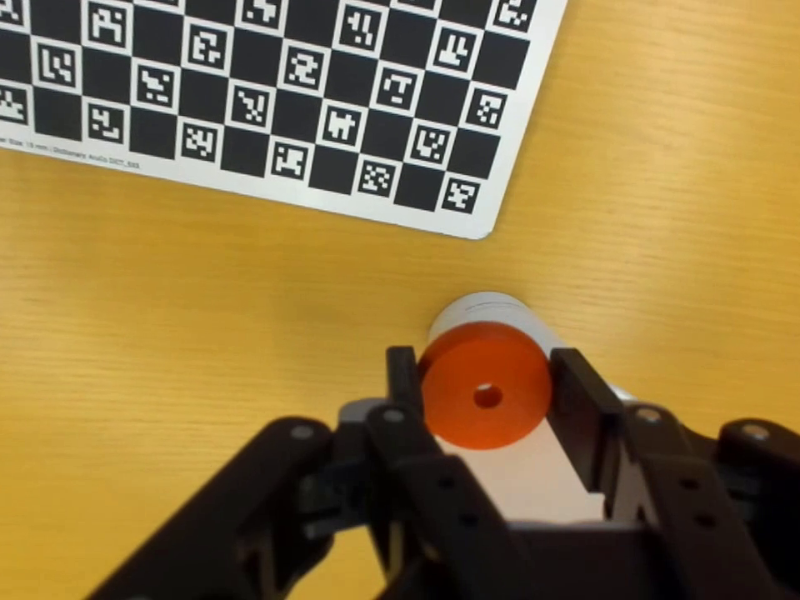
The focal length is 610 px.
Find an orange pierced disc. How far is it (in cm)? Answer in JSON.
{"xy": [484, 369], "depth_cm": 16.4}
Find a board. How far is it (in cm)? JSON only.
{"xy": [328, 105], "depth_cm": 26.4}
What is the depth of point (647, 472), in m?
0.099
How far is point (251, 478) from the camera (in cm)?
10.4
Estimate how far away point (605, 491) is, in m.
0.135
